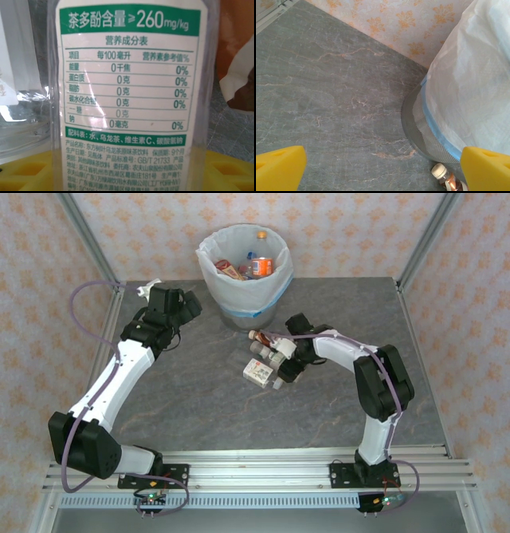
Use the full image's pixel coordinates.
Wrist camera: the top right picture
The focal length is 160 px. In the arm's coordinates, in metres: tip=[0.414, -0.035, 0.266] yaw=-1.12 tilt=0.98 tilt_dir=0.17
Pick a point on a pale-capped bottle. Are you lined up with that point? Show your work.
Pale-capped bottle: pixel (442, 173)
Spot straight below the gripper: (334, 169)
Offset right in the picture ≈ 0.226 m
Offset up in the picture ≈ -0.007 m
Picture right, in the arm's axes = (cos(yaw), sin(yaw)) = (cos(-1.12), sin(-1.12)) = (0.436, -0.900)
Picture up, in the arm's axes = (-sin(yaw), cos(yaw)) = (0.900, 0.436)
Move = offset right × picture right + offset up × picture up = 0.226 × (0.436, -0.900) + (-0.007) × (0.900, 0.436) = (0.092, -0.206) m
Target = tip + move = (0.414, -0.035) + (0.092, -0.206) = (0.506, -0.241) m
Length of the move = √(0.092² + (-0.206)²) = 0.226 m
Lined up (within 0.02 m)? 0.226 ≥ 0.02, so no
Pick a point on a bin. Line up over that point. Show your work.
Bin: pixel (422, 131)
Spot straight below the gripper: (334, 169)
Offset right in the picture ≈ 0.159 m
Offset up in the picture ≈ 0.070 m
Picture right, in the arm's axes = (cos(yaw), sin(yaw)) = (cos(-1.12), sin(-1.12)) = (0.436, -0.900)
Picture up, in the arm's axes = (-sin(yaw), cos(yaw)) = (0.900, 0.436)
Move = offset right × picture right + offset up × picture up = 0.159 × (0.436, -0.900) + 0.070 × (0.900, 0.436) = (0.132, -0.113) m
Target = tip + move = (0.414, -0.035) + (0.132, -0.113) = (0.546, -0.148) m
Length of the move = √(0.132² + (-0.113)²) = 0.174 m
Lined up before moving (within 0.02 m)? 0.174 ≥ 0.02, so no
